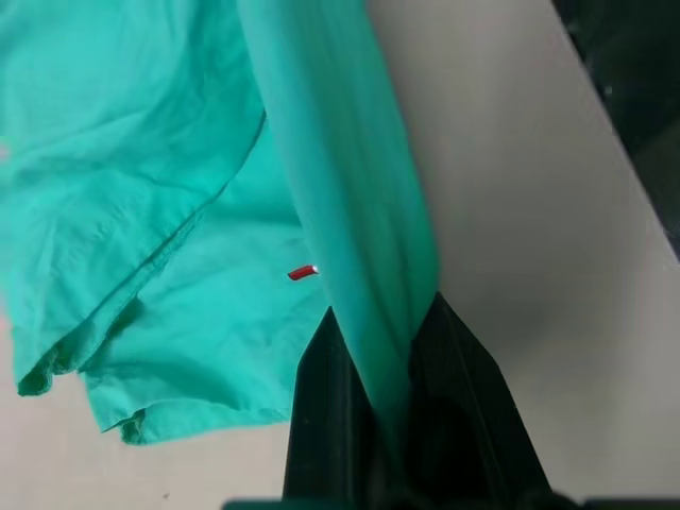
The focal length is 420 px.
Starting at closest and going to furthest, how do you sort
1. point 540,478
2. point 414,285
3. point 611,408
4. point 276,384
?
point 540,478 < point 414,285 < point 611,408 < point 276,384

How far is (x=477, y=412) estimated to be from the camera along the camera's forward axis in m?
0.062

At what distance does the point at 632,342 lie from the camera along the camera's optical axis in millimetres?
111

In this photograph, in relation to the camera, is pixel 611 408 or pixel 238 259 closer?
pixel 611 408

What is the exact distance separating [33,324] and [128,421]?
0.184ft

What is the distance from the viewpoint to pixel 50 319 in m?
0.168

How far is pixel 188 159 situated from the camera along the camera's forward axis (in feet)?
0.529

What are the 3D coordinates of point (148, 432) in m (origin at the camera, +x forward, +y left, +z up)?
(0.175, 0.080, -0.076)

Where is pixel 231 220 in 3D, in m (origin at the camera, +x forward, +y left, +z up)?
(0.156, 0.040, 0.013)

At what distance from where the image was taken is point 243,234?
154mm

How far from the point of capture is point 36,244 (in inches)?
6.95

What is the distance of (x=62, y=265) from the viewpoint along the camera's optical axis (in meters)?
0.171

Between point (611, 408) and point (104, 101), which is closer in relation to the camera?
point (611, 408)

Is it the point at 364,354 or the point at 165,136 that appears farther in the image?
the point at 165,136

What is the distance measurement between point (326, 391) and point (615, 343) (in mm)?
93

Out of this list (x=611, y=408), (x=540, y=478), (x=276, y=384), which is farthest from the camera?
(x=276, y=384)

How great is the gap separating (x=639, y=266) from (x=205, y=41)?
0.519 ft

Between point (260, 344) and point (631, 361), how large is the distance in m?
0.115

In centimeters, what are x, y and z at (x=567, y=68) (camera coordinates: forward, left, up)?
(12.5, -7.0, 5.7)

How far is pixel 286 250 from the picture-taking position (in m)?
0.148

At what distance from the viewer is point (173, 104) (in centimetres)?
15.7

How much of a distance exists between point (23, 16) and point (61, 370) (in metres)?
0.165

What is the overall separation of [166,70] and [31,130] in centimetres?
8.2
